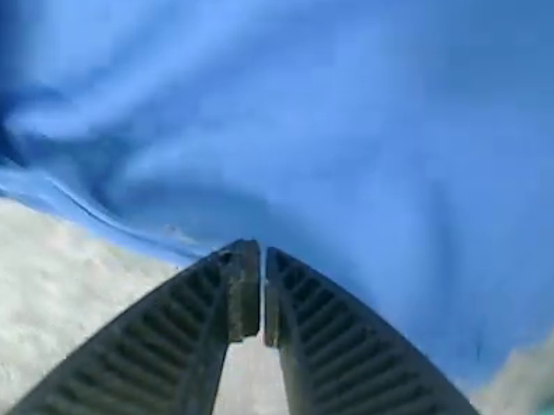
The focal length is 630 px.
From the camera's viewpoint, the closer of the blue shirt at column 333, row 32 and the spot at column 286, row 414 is the blue shirt at column 333, row 32.
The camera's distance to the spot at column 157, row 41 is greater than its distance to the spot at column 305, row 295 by 4.9 centimeters.
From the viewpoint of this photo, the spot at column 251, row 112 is 18.2 centimeters away.
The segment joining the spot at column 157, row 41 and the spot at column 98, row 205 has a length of 6.0 centimeters.
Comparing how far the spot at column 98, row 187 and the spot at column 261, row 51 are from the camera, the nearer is the spot at column 261, row 51.
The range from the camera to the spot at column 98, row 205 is 20.4 centimeters.
